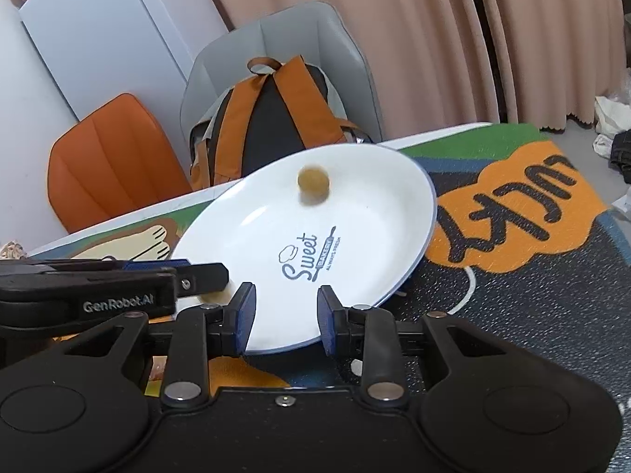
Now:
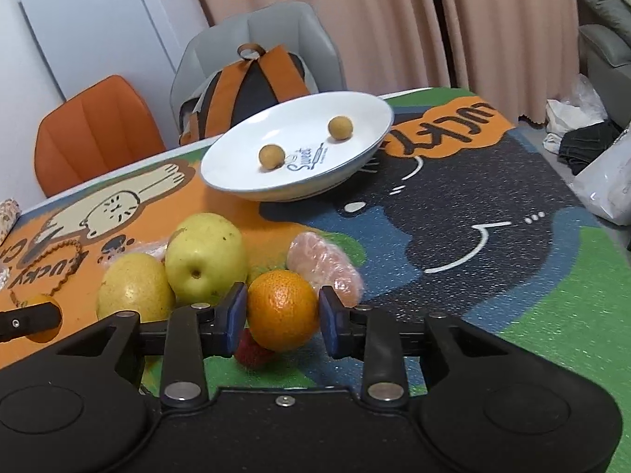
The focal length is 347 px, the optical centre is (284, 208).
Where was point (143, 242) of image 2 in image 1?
hidden
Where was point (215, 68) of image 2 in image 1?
[226, 85]
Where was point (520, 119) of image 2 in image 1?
[568, 118]
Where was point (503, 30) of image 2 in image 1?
[547, 22]
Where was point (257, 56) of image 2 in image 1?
[271, 71]
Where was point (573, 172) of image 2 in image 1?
[626, 181]
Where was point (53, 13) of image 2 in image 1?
[56, 31]
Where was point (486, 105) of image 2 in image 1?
[565, 161]
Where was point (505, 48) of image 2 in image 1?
[551, 41]
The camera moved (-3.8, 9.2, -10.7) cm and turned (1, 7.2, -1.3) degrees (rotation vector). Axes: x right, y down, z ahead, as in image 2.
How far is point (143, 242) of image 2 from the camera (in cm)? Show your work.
In image 1: hidden, so can't triangulate
Estimated depth ~ 35.0 cm
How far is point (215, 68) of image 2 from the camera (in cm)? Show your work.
In image 1: (226, 85)
Lens distortion: too large to triangulate
Estimated depth ~ 84.8 cm
